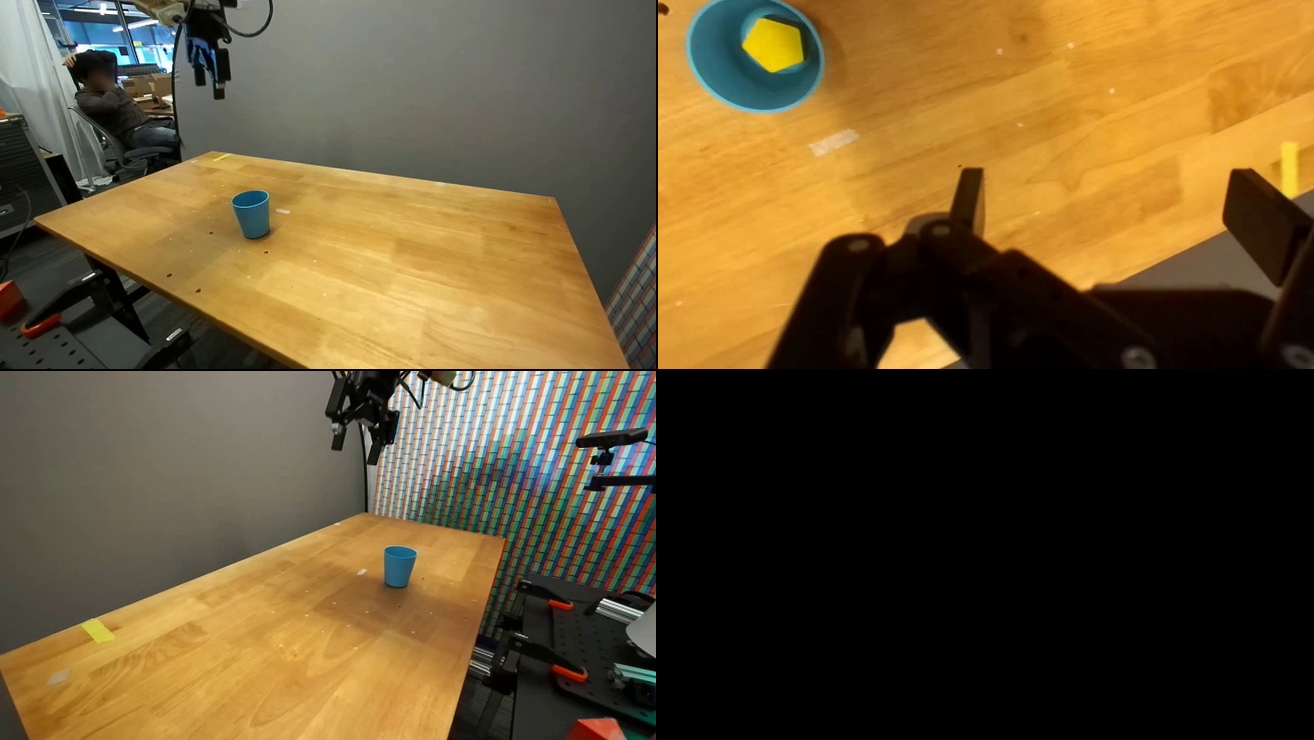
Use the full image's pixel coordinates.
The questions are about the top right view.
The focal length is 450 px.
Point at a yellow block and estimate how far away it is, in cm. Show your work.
Position in the image: (774, 44)
Edges: (767, 71), (783, 23)
Size in pixels = sqrt((783 - 767)^2 + (71 - 23)^2) = 51 px
True size: about 4.1 cm
Distance = focal length * true size / size in pixels = 450 * 4.1 / 51 = 36.2 cm
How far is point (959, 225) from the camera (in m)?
0.117
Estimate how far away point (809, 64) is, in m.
0.362
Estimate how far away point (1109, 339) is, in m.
0.071
